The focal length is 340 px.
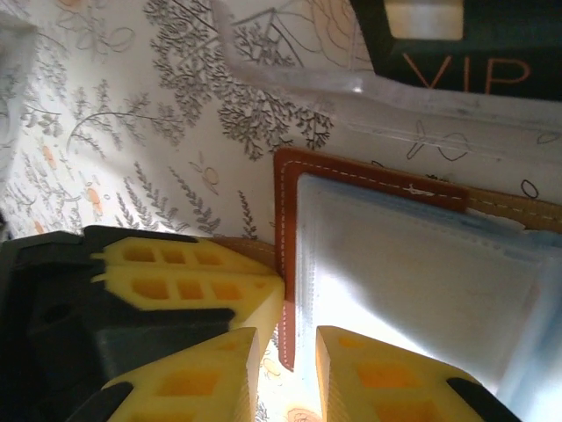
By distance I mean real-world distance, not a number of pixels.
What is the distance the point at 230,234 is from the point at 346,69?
0.085 meters

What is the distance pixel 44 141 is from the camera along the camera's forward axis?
0.784ft

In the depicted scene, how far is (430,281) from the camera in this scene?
8.6cm

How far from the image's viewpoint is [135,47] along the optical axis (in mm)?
137

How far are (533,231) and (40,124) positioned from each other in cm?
27.5

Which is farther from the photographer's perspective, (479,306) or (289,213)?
(289,213)

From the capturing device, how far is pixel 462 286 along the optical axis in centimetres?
8.1

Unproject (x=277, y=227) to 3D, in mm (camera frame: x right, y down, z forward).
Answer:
(-2, 6, 125)

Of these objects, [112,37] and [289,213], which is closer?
[289,213]

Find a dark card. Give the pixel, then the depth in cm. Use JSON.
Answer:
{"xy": [457, 66], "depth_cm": 5.6}

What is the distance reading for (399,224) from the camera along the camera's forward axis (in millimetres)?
86

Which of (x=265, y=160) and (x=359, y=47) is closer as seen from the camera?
(x=359, y=47)

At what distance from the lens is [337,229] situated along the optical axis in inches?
3.94

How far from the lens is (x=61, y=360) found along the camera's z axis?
0.080m

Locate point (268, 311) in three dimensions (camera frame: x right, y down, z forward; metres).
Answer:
(-0.005, 0.034, 0.116)

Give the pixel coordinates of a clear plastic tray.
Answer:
(290, 83)

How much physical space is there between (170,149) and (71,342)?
91mm

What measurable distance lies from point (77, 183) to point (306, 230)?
192mm

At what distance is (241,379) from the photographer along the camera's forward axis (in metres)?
0.064
